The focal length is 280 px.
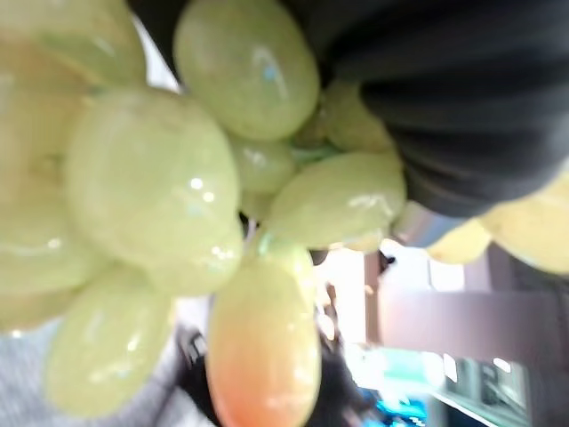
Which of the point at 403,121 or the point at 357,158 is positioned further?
the point at 357,158

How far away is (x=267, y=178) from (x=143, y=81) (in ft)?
0.13

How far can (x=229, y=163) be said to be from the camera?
76 mm

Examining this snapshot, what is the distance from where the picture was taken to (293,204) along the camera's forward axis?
9.2 centimetres

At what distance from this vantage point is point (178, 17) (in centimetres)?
6.1

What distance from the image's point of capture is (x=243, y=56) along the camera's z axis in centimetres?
6.1

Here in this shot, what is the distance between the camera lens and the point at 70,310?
0.211 ft

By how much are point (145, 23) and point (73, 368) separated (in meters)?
0.07

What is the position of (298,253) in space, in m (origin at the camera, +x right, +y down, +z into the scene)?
(0.002, 0.007, 0.080)

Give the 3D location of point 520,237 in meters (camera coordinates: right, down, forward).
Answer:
(0.111, 0.003, 0.136)

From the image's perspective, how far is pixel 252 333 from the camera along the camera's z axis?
0.211 feet

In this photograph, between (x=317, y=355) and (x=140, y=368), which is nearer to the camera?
(x=140, y=368)

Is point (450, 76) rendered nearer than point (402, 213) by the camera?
Yes

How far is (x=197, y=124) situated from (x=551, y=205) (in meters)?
0.15

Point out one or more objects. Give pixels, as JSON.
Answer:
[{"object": "grapes", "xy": [152, 178]}]

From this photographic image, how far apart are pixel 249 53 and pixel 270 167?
0.03 metres

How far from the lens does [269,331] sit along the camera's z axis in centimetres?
6.5

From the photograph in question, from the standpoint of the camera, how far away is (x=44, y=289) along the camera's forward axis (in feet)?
0.22
